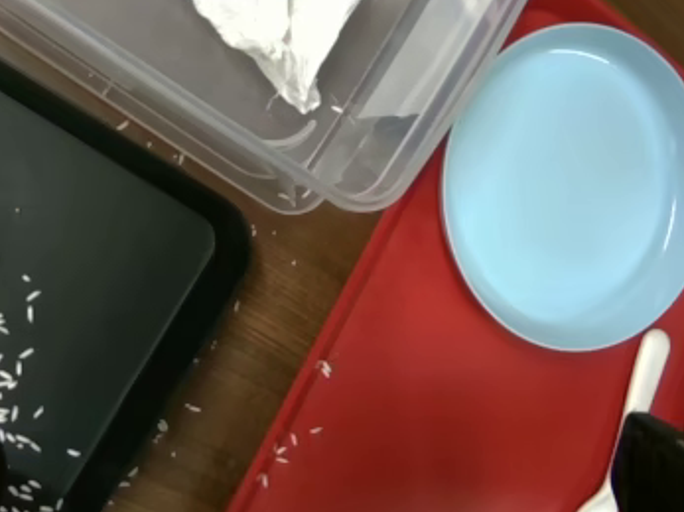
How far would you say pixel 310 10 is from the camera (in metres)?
0.291

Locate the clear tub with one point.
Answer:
(466, 62)

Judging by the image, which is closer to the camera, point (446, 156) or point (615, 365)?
point (446, 156)

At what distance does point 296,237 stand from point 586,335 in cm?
18.1

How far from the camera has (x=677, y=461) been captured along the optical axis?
3.29 inches

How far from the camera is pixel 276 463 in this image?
0.336m

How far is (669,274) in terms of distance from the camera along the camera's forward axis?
1.295ft

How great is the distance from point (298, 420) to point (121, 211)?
14.0cm

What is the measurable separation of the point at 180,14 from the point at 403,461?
263mm

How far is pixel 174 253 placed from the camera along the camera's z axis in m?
0.309

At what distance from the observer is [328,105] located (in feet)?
1.054

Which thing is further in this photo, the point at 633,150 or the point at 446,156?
the point at 633,150

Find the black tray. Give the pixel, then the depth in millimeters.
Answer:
[133, 260], 302 millimeters

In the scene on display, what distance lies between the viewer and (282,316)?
0.332 metres

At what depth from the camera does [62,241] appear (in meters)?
0.290

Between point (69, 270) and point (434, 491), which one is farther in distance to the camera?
point (434, 491)

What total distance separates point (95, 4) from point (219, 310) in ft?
0.509

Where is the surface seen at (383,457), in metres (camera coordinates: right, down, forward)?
(0.022, 0.110, 0.358)

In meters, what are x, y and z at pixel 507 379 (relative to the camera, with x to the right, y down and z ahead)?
(0.095, 0.071, 0.380)
